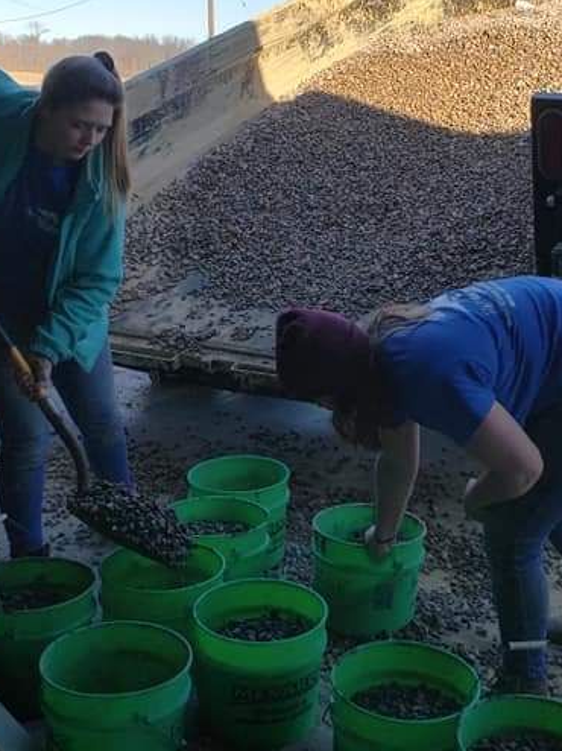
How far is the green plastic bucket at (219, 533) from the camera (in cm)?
351.4
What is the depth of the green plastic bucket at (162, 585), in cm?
320.9
